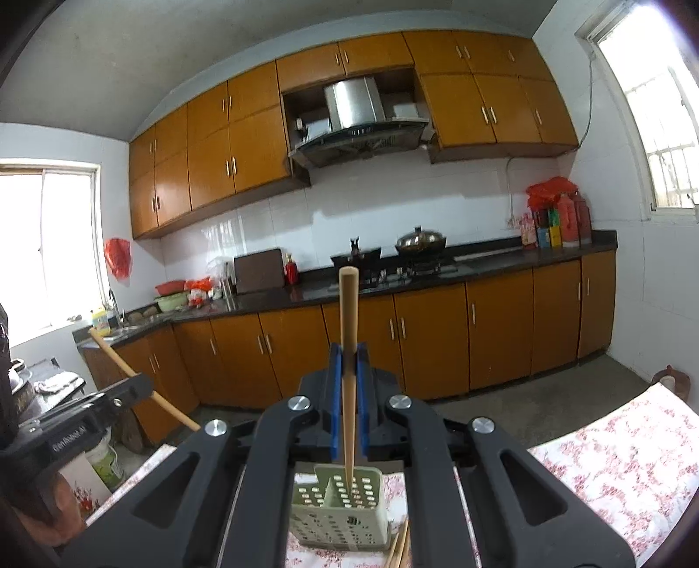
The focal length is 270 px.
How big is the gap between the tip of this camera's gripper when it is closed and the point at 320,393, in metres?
0.04

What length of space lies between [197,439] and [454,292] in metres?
1.36

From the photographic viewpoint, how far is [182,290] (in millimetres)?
1982

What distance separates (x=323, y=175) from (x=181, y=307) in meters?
1.54

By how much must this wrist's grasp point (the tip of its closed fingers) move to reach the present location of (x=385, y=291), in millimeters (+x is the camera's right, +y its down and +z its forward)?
(182, -4, 1207)

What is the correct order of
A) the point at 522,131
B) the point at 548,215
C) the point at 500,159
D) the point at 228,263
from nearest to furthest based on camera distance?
the point at 522,131 → the point at 548,215 → the point at 500,159 → the point at 228,263

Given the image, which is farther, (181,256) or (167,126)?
(181,256)

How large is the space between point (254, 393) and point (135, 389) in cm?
164.3

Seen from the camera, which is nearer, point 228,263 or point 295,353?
point 295,353

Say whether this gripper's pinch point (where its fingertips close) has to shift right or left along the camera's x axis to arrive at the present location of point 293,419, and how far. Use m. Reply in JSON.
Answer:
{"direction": "left", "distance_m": 0.017}

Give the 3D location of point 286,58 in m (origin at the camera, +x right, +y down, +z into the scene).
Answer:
(-0.432, -1.586, 1.344)

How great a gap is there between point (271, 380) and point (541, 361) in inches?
65.55

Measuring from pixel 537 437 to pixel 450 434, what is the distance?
1.39 m

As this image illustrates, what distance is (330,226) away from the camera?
189.3cm

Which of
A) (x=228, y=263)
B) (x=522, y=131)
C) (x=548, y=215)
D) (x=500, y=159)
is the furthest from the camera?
(x=228, y=263)

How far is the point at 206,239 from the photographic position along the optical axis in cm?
207.4

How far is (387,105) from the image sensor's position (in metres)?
1.67

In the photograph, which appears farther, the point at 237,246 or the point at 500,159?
the point at 237,246

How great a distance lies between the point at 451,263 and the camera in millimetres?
1596

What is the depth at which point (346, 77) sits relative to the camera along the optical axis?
4.433 feet

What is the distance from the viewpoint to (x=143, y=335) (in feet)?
4.32

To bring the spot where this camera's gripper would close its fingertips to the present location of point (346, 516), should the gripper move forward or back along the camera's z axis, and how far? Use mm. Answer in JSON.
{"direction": "forward", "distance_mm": 71}

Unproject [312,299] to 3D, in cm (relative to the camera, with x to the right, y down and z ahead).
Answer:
(-18.8, 7.7, 140.3)

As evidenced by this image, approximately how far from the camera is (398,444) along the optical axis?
0.07 m

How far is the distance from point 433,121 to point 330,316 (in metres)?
1.30

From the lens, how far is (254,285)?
197.3cm

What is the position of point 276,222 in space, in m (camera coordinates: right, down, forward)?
(-0.547, -0.478, 1.950)
